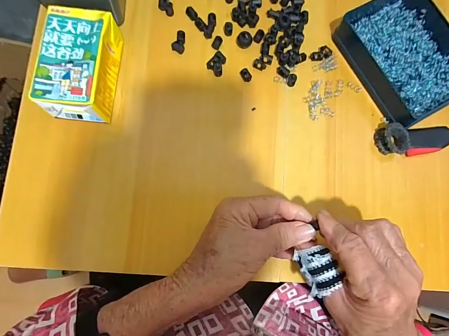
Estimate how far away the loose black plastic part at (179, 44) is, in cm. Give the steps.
Opposite edges: (180, 30), (178, 54)
Real size ≈ 2.9 cm
Size in the image = √((180 - 178)² + (54 - 30)²) = 24 px
Focal length ≈ 270 px
Distance from the camera = focal length × real size / size in the image = 270 × 2.9 / 24 = 32.6 cm
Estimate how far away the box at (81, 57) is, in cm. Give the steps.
Opposite edges: (85, 9), (66, 119)
Real size ≈ 12.0 cm
Size in the image = √((85 - 66)² + (119 - 9)²) = 112 px
Distance from the camera = focal length × real size / size in the image = 270 × 12.0 / 112 = 28.9 cm
